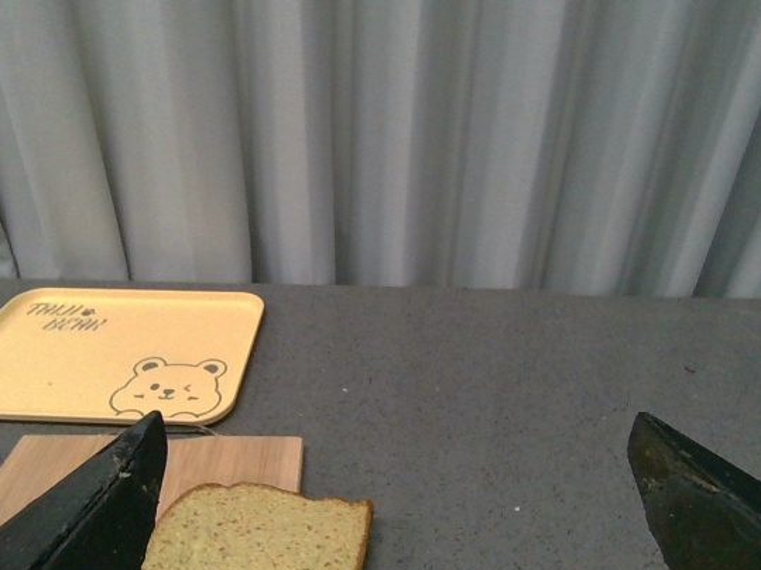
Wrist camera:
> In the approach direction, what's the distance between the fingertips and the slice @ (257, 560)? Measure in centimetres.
15.5 centimetres.
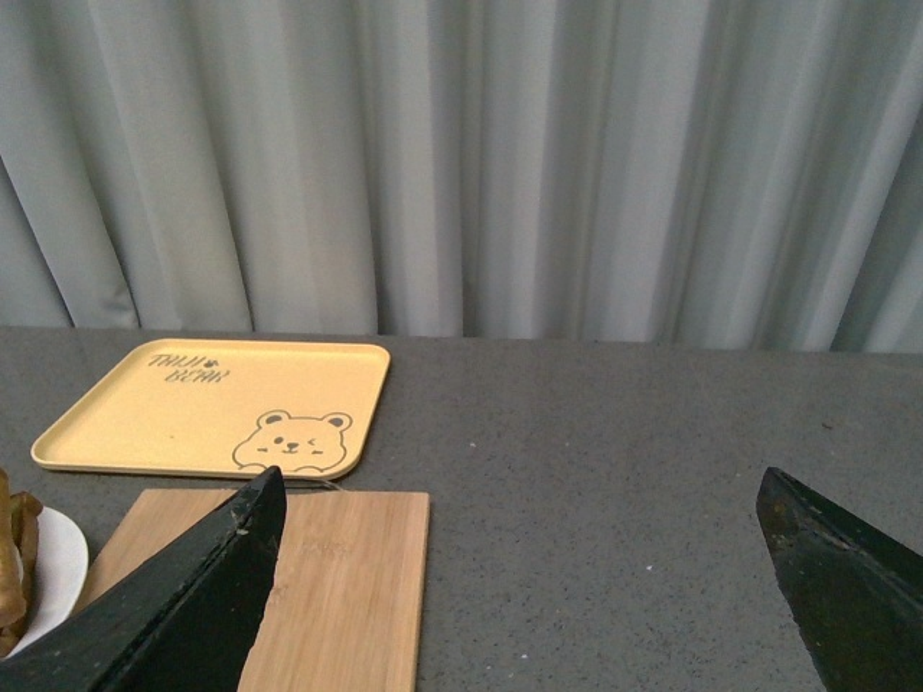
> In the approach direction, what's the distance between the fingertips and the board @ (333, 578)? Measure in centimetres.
18.9 centimetres.
